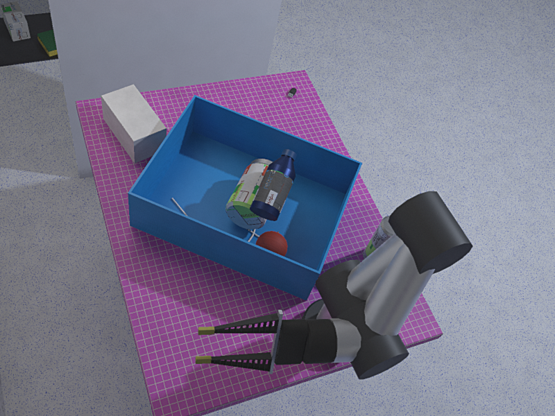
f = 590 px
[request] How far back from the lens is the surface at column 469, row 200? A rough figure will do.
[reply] approximately 2.3 m
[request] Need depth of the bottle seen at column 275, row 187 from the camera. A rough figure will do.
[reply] approximately 1.2 m
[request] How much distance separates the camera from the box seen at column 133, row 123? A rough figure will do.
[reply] approximately 1.3 m
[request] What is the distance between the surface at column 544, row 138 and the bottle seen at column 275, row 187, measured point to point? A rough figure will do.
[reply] approximately 1.8 m
